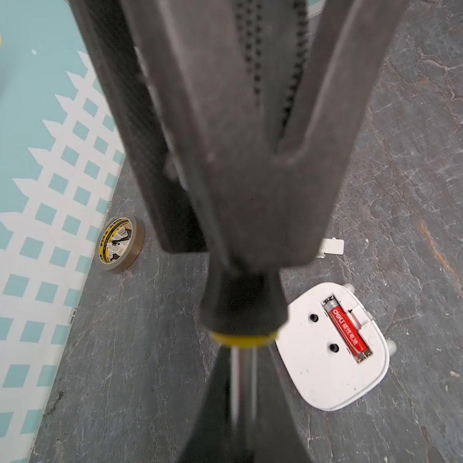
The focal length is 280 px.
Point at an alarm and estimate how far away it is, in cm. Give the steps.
Pixel: (318, 372)
Opposite edges: (289, 376), (371, 316)
Size in pixels = √((371 - 289)² + (376 - 316)²) = 102 px
Real size ≈ 9.1 cm
Depth = focal length × real size / size in pixels = 280 × 9.1 / 102 = 25.0 cm
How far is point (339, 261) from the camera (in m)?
0.32
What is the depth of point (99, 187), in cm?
62.8
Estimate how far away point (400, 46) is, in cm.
40.4
